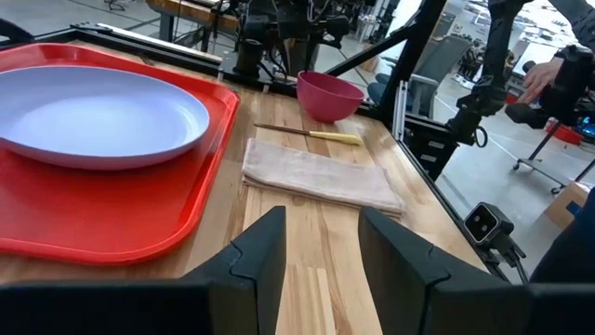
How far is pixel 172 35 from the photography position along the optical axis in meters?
1.651

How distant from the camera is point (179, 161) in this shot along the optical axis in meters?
0.384

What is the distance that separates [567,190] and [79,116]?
11.189ft

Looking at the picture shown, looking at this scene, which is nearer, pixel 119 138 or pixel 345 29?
pixel 119 138

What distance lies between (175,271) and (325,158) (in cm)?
30.3

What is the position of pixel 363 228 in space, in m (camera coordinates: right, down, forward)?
(0.021, 0.019, 0.100)

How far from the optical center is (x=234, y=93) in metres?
0.575

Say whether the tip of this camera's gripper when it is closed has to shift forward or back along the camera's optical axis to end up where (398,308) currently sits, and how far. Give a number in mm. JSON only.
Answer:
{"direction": "back", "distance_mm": 35}

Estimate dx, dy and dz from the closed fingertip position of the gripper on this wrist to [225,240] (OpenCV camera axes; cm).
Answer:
(-8.4, 5.1, 19.0)

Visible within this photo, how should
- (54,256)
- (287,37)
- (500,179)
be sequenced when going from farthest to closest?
(500,179), (287,37), (54,256)

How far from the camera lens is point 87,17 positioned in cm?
353.0

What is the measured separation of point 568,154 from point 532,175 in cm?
143.0

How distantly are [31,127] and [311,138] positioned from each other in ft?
1.319

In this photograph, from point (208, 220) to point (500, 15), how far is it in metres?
0.759

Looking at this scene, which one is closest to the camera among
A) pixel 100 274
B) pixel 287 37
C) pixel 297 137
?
pixel 100 274

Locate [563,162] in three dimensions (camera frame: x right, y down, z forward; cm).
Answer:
(351.7, -10.3, 396.4)

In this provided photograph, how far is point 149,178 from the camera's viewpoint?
34.0 cm

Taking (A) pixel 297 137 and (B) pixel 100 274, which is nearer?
(B) pixel 100 274

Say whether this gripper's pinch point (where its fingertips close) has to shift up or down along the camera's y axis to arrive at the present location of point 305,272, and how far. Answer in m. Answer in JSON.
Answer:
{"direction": "down", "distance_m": 0.081}

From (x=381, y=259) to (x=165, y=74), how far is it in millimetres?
602

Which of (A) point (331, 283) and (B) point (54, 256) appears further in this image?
(A) point (331, 283)

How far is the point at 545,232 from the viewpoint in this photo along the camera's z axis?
7.894 ft

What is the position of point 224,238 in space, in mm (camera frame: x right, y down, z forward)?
(-75, 69, 301)

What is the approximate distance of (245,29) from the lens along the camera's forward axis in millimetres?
644

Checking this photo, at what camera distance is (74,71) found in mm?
434

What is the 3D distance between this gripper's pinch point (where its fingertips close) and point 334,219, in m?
0.275

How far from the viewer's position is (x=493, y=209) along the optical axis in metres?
0.402
